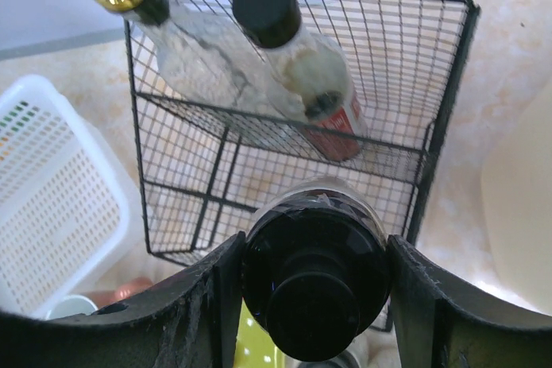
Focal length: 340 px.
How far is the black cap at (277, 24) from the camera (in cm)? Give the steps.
Real size ≈ 3.1 cm
Opposite edges: (239, 24), (300, 24)
Size in the image = 300 - 239 = 61 px
Depth = focal length × real size / size in the image = 340 × 3.1 / 61 = 17.3 cm
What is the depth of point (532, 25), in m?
0.414
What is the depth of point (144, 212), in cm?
33.7
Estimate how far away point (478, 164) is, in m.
0.409
